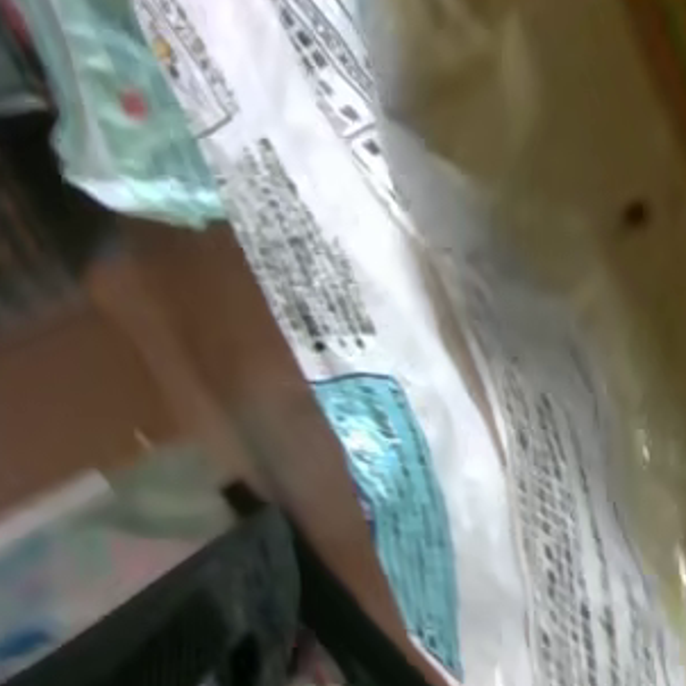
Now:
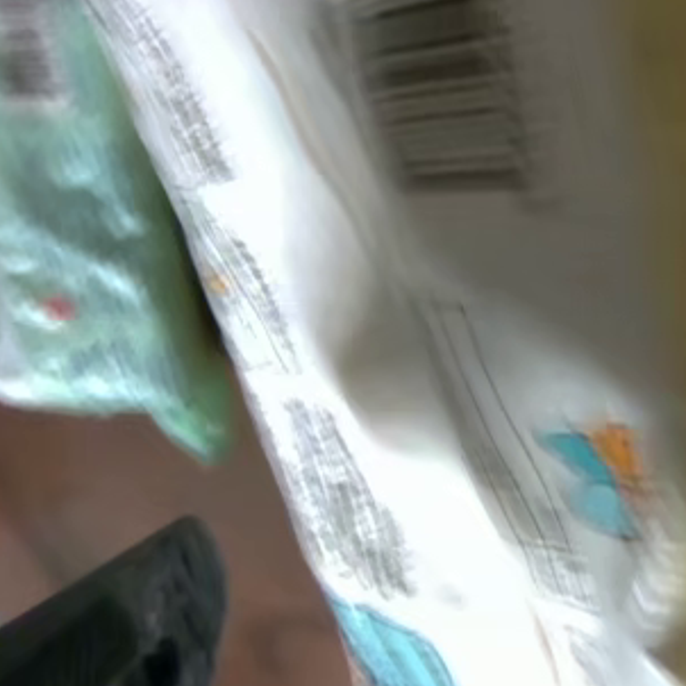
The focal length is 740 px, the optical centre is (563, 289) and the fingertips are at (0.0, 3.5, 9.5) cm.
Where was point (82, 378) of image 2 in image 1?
[164, 178]
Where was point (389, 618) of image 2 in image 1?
[368, 372]
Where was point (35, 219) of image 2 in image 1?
[108, 15]
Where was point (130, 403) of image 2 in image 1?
[207, 205]
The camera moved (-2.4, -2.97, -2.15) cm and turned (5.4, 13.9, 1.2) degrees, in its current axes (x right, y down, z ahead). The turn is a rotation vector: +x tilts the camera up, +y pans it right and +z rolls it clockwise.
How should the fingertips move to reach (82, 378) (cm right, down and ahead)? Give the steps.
Same point in image 1: (164, 178)
Lens distortion: small
Without the rotation = (164, 178) rotated by (-5.4, -13.9, -1.2) degrees = (-105, 247)
Disparity in x = -105 - 82 = -187 px
Pixels from centre = -105 - 563 = -668 px
Depth = (focal length * move right - pixels from centre * move ahead) / disparity = (740 * (-2.4) - (-668) * (-2.15)) / (-187) = (-1776 - 1436.2) / (-187) = -3212.2 / (-187) = 17.2 cm
Right of the camera = (x - centre x) * depth / focal length = (82 - 563) * 17.2 / 740 = -11.2 cm
Down from the camera = (y - centre y) * depth / focal length = (378 - 289) * 17.2 / 740 = 2.1 cm
Offset = (right, down, depth) - fingertips = (-11.2, 2.1, 17.2) - (0.0, 3.5, 9.5) = (-11.2, -1.4, 7.7) cm
Would the fingertips close on that exact spot? no
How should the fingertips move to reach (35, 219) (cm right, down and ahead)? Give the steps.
Same point in image 1: (108, 15)
Lens distortion: small
Without the rotation = (108, 15) rotated by (-5.4, -13.9, -1.2) degrees = (-173, 57)
Disparity in x = -173 - 35 = -208 px
Pixels from centre = -173 - 563 = -736 px
Depth = (focal length * move right - pixels from centre * move ahead) / disparity = (740 * (-2.4) - (-736) * (-2.15)) / (-208) = (-1776 - 1582.4) / (-208) = -3358.4 / (-208) = 16.1 cm
Right of the camera: about -11.6 cm
Down from the camera: about -1.6 cm
Offset = (right, down, depth) - fingertips = (-11.6, -1.6, 16.1) - (0.0, 3.5, 9.5) = (-11.6, -5.1, 6.6) cm
Would the fingertips close on that exact spot? no
